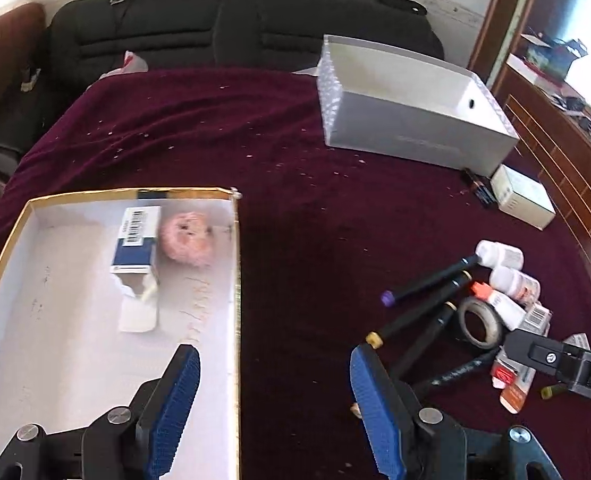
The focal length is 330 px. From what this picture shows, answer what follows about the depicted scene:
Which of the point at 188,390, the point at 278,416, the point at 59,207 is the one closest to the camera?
the point at 188,390

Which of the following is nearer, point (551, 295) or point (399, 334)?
point (399, 334)

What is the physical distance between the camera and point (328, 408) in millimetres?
222

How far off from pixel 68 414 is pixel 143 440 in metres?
0.197

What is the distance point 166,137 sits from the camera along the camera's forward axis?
15.43 inches

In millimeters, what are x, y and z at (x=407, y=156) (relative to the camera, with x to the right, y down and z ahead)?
(161, -121, 442)

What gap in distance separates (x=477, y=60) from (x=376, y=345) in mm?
1654

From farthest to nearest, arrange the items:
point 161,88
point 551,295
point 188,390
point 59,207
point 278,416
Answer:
point 161,88 > point 551,295 > point 59,207 > point 278,416 > point 188,390

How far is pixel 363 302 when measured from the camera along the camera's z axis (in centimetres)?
28.8

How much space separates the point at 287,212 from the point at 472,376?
0.818 ft

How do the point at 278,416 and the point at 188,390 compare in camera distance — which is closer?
the point at 188,390

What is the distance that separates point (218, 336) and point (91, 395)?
11.5 centimetres

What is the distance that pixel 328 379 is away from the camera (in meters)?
0.237

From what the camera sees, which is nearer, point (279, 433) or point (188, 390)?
point (188, 390)

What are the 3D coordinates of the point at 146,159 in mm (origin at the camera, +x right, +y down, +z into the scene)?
(-182, -103, 365)

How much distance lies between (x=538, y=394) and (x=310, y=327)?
264mm

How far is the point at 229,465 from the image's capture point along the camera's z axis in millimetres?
182

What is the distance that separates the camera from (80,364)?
0.203 meters

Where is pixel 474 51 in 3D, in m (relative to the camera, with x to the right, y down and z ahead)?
(0.898, -0.953, 1.242)

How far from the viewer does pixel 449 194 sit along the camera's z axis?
419 millimetres

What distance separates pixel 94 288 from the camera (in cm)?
24.7

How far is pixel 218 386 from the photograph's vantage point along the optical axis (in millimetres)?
218

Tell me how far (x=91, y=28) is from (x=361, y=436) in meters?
1.587
